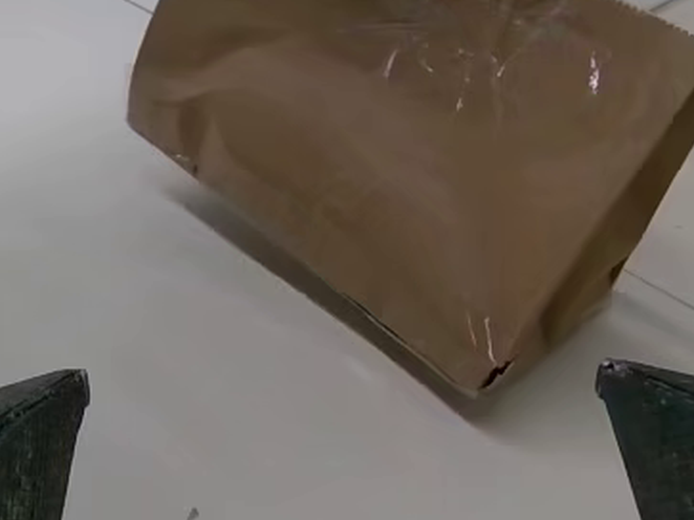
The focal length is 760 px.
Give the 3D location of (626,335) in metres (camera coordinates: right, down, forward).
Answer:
(0.110, 0.031, 0.312)

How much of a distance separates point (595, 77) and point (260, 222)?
126 mm

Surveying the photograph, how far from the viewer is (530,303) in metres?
0.24

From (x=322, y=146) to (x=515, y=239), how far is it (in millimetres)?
77

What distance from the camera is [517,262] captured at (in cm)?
24.1

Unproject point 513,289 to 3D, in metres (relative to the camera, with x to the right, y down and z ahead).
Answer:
(0.051, 0.010, 0.241)

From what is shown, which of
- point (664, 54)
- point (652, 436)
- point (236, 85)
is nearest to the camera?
point (652, 436)

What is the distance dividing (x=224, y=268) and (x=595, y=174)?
150mm

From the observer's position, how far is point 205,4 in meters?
0.30

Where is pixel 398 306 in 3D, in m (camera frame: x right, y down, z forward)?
(0.017, 0.016, 0.262)

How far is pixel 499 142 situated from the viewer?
24.6 centimetres

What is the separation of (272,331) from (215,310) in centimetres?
2.5

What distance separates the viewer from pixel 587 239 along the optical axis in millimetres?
233

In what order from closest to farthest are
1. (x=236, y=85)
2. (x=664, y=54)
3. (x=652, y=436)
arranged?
(x=652, y=436) < (x=664, y=54) < (x=236, y=85)

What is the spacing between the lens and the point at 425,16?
25.8 cm

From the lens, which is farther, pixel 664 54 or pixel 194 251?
pixel 194 251

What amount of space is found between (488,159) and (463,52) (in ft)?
0.12

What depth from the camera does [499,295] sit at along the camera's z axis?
0.24 metres

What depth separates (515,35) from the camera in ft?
0.80

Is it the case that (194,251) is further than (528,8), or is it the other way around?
(194,251)

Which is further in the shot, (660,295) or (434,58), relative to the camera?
(660,295)

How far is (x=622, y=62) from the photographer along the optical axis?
22.9 cm

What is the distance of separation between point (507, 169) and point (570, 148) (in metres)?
0.02
